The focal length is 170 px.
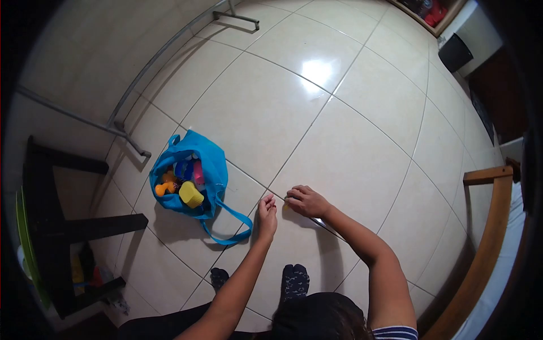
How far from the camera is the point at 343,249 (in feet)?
1.613

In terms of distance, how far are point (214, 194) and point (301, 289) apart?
395mm

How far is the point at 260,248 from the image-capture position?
0.386 meters

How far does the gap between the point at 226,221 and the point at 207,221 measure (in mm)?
63

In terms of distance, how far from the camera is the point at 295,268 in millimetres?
478

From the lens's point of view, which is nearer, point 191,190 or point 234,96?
point 191,190

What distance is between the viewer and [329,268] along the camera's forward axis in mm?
489

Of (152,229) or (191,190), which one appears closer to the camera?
(191,190)

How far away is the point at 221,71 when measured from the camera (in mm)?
584

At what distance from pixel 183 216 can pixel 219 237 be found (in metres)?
0.142

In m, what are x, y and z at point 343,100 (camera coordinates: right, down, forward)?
(0.262, -0.255, 0.541)

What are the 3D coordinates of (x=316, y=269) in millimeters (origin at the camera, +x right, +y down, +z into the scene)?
(152, 316, 489)

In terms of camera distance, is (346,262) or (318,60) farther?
(318,60)

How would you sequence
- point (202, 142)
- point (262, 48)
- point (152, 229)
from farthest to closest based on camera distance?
point (262, 48) → point (152, 229) → point (202, 142)

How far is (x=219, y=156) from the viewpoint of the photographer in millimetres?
480

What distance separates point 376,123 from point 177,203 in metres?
0.697

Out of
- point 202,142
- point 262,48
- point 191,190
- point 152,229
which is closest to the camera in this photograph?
point 191,190

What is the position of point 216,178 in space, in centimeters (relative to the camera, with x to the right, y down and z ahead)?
(-13.5, 1.6, 43.3)

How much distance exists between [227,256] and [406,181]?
679 millimetres

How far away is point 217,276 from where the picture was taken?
1.522ft

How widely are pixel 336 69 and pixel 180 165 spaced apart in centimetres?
64.6

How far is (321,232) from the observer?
0.501 meters

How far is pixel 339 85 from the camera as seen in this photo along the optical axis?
54.9 cm
